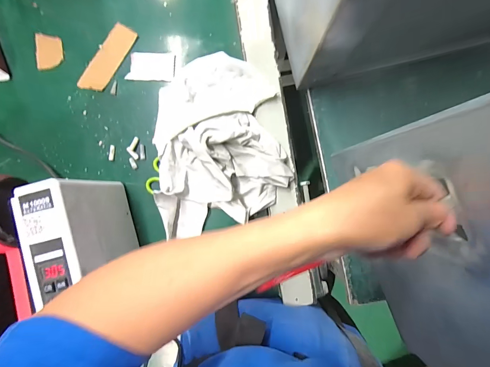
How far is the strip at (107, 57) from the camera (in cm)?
43.9
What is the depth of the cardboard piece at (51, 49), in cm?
44.4
